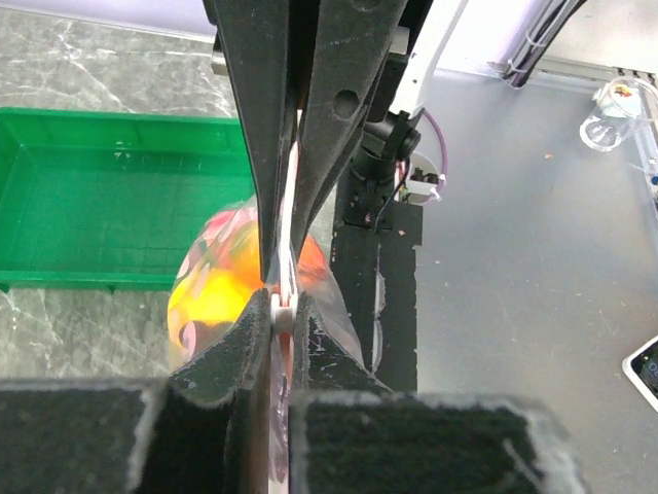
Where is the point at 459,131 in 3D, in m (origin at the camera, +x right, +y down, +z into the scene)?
(0.212, -0.189, 0.738)

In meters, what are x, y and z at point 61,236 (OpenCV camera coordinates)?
(-0.348, -0.014, 0.556)

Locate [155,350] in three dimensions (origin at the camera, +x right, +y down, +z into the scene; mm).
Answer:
(-204, 122, 510)

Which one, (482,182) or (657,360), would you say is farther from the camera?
(482,182)

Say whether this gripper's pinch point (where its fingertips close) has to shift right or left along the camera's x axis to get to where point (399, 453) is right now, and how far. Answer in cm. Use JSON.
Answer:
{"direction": "right", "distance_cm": 1.8}

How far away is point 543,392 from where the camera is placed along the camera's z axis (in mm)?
554

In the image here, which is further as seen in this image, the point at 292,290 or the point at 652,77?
the point at 652,77

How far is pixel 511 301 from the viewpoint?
606 mm

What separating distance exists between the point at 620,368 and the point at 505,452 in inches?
26.65

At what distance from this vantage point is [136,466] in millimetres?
30

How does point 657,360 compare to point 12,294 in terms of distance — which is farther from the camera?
point 657,360

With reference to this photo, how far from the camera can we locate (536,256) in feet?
2.12

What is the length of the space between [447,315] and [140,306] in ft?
1.27

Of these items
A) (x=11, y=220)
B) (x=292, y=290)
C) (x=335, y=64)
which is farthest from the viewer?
(x=11, y=220)

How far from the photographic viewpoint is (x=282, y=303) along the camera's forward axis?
0.13 meters

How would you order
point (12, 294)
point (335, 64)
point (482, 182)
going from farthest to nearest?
1. point (482, 182)
2. point (12, 294)
3. point (335, 64)

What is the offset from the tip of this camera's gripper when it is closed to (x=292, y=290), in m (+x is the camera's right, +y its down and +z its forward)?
(0.001, -0.004, -0.003)

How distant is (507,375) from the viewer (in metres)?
0.56

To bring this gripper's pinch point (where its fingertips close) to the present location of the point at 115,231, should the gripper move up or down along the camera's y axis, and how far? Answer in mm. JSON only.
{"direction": "up", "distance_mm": 39}

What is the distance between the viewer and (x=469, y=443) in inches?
1.25

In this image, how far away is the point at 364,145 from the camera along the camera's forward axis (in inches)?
22.42

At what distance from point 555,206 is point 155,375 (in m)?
0.62

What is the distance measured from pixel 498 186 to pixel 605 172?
200 mm

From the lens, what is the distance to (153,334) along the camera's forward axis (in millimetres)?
518

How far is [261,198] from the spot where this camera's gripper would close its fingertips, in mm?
38

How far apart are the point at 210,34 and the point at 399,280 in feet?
1.84

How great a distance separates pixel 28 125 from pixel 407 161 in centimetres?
51.8
